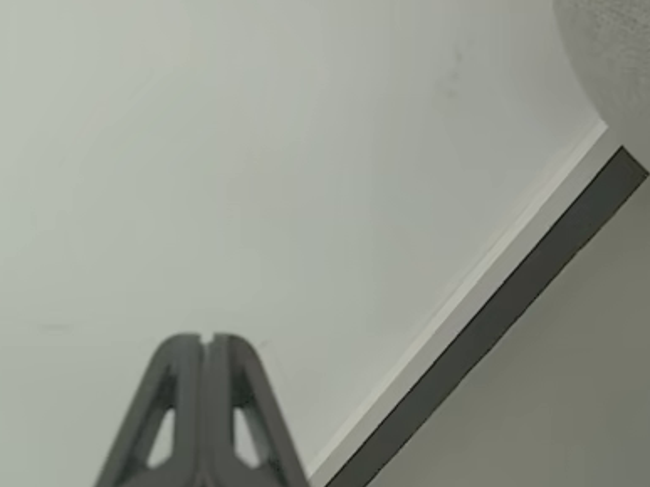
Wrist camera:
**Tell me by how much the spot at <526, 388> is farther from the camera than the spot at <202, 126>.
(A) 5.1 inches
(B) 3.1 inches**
A

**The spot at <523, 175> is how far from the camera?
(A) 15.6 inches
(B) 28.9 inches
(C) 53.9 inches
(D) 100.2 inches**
B

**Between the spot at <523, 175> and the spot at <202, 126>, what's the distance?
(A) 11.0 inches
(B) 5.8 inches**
A

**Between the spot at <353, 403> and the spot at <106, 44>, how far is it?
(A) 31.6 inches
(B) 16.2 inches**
B

